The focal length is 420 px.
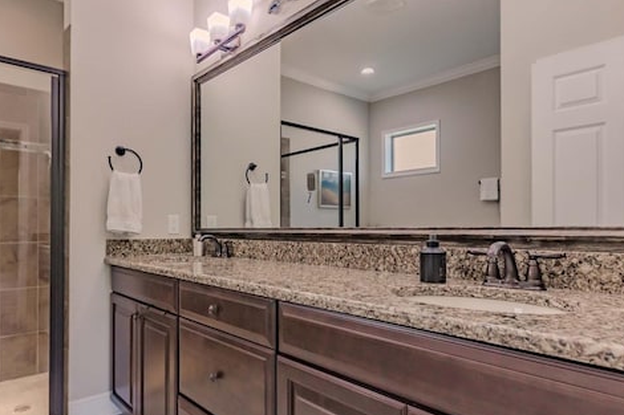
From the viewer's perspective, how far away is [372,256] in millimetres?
1672

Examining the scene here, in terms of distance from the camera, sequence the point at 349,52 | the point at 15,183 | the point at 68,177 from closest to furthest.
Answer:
the point at 349,52 → the point at 68,177 → the point at 15,183

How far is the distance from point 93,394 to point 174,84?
181 centimetres

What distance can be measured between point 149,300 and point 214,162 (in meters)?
0.96

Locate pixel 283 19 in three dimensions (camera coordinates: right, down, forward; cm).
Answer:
(-14, -93, 208)

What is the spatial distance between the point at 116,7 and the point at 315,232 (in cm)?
171

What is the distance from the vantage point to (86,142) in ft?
7.08

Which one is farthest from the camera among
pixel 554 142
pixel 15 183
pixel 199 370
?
pixel 15 183

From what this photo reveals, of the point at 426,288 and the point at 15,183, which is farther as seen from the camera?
the point at 15,183

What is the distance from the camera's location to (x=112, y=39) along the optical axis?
228cm

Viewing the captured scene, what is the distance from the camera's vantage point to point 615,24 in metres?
1.16

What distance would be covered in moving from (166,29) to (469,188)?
206 centimetres

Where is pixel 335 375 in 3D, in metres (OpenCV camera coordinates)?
(0.05, 0.41, 1.04)

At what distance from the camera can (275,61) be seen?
2.13 m

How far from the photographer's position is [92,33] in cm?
220

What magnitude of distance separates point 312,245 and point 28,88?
7.16 feet

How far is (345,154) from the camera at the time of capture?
178 cm

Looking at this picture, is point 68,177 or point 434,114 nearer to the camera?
point 434,114

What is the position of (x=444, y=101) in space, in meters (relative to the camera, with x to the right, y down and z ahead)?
(0.46, -0.37, 1.51)

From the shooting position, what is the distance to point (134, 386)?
6.30 ft

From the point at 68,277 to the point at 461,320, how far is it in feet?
6.58

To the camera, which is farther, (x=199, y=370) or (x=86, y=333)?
(x=86, y=333)

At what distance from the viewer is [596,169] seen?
46.7 inches
